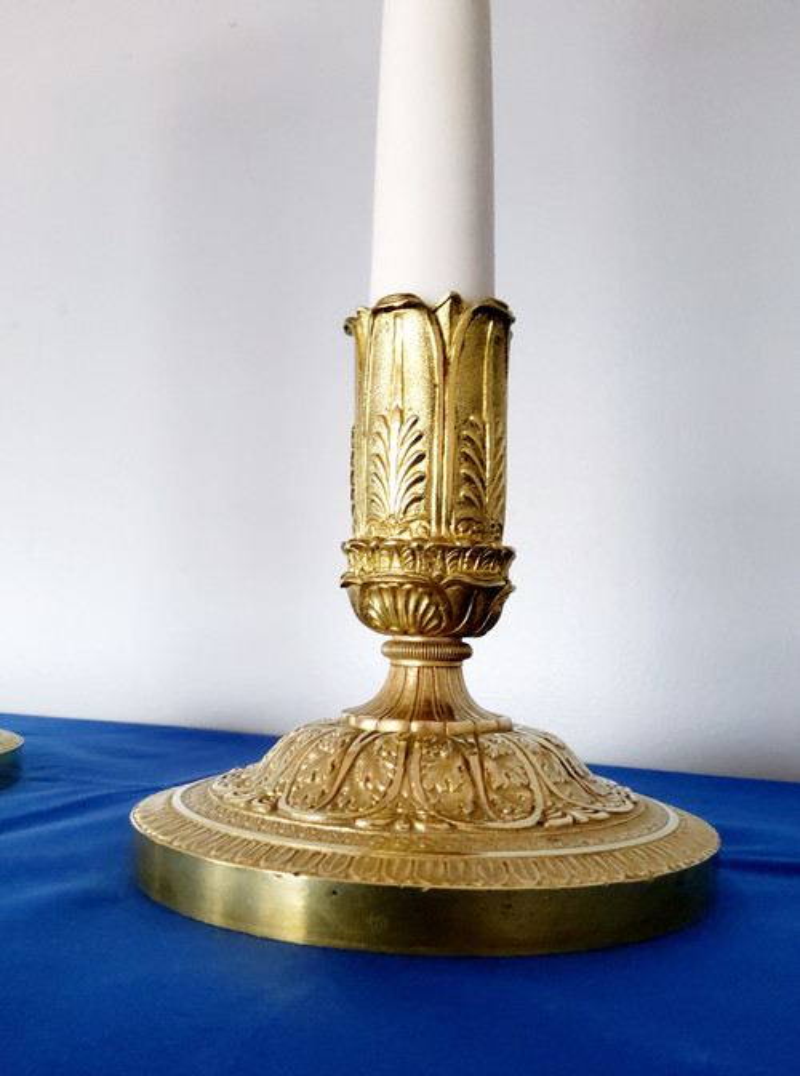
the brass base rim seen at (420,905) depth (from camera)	281 millimeters.
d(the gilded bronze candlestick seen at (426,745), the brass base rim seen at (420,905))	50 millimeters.
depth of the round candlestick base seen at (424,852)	294 millimeters.
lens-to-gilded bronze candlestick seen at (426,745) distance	324 millimeters.
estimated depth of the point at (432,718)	336 millimeters.
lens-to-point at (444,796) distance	313 millimeters.
